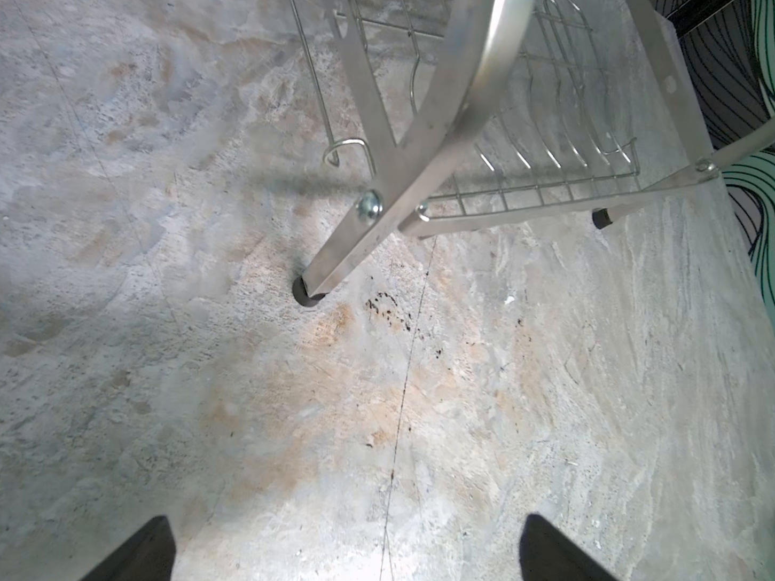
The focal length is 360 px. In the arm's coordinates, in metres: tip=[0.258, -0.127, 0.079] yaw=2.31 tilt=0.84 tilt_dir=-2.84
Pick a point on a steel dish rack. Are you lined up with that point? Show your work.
Steel dish rack: at (452, 122)
Where the gripper would land if lowered vertically: (271, 491)
Offset right in the image: about 0.005 m
Offset up in the image: about 0.086 m
Image right, in the arm's axes = (cos(yaw), sin(yaw)) = (cos(2.31), sin(2.31)) = (-0.674, 0.739)
Image up, in the arm's axes = (-sin(yaw), cos(yaw)) = (-0.739, -0.674)
Move = offset right * image right + offset up * image up = 0.005 * (-0.674, 0.739) + 0.086 * (-0.739, -0.674) = (-0.067, -0.054) m
Target = tip + move = (0.258, -0.127) + (-0.067, -0.054) = (0.191, -0.181) m
Distance to move = sqrt((-0.067)^2 + (-0.054)^2) = 0.086 m
Lined up (within 0.02 m)? 0.086 >= 0.02, so no
